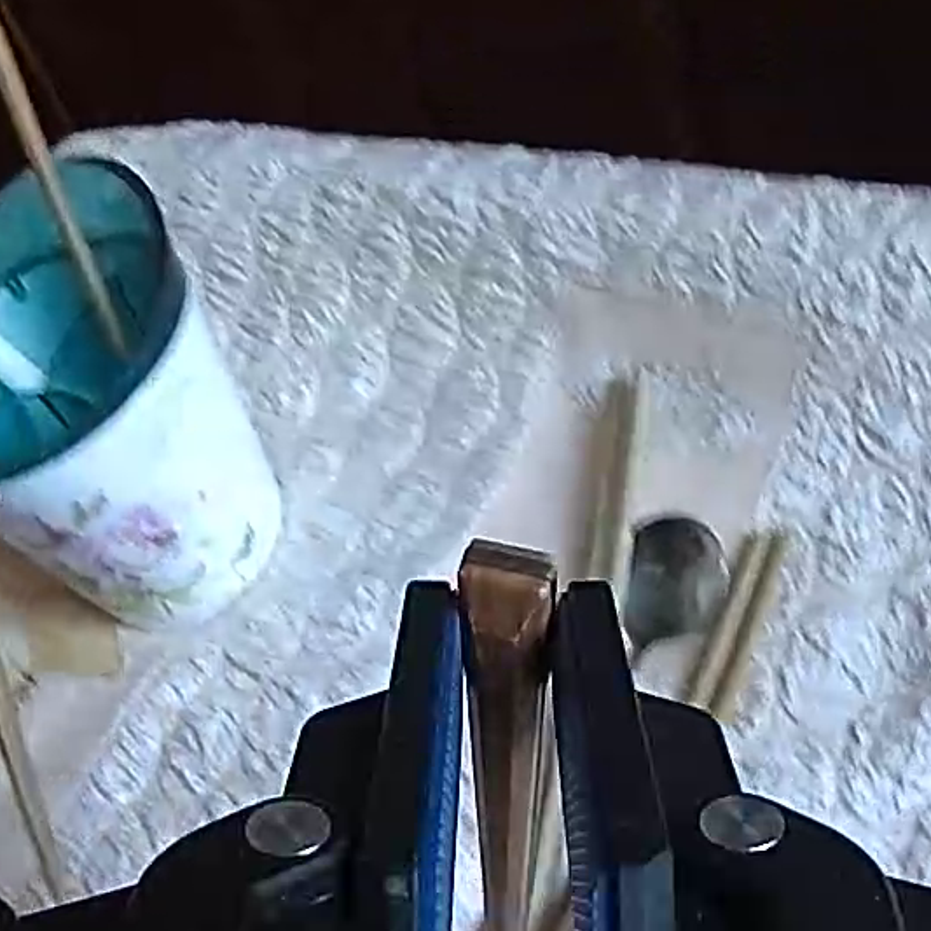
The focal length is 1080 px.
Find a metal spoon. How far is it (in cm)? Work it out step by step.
Pixel: (673, 573)
Endpoints: (673, 514), (673, 638)
Size in the image = 638 - 514 = 124 px
Physical size ≈ 4.0 cm
Distance = focal length * physical size / size in the image = 1080 * 4.0 / 124 = 34.8 cm
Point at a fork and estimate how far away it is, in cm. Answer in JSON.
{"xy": [507, 731], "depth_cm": 11.4}
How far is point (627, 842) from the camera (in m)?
0.08
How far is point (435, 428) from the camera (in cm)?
41.7
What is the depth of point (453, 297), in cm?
43.6
